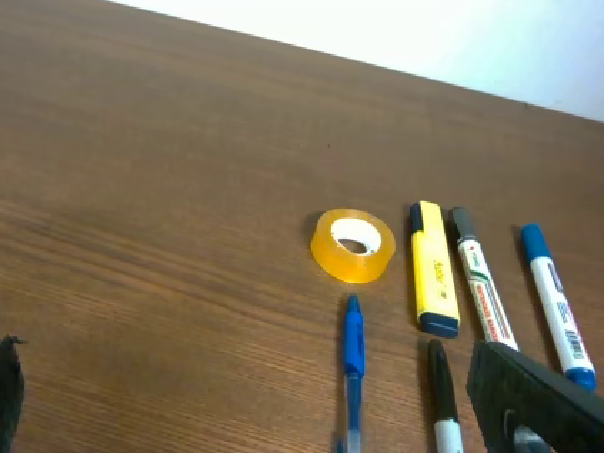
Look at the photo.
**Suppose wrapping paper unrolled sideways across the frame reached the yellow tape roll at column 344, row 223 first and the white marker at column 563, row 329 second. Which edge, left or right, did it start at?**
left

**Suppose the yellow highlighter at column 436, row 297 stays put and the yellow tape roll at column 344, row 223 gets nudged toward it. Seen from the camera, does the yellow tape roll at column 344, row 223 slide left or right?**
right

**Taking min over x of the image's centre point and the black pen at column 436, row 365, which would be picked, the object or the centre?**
the centre

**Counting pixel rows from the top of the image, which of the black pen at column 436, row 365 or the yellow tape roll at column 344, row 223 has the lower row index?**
the yellow tape roll

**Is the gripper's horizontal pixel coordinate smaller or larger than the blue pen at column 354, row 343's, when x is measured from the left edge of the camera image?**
smaller

